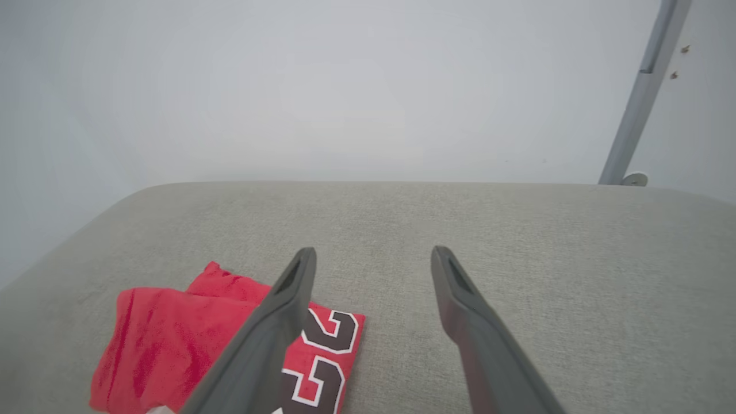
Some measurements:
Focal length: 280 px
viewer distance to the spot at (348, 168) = 0.659 metres.
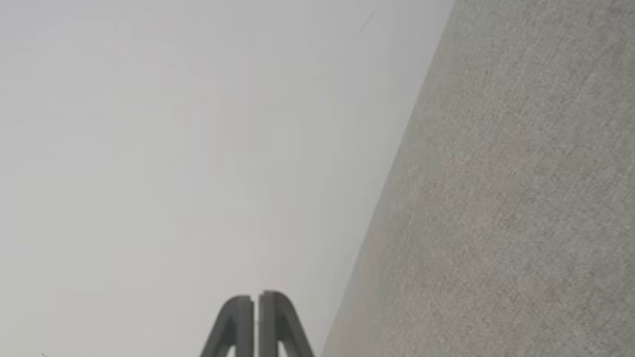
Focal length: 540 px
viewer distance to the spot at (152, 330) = 0.667 metres.
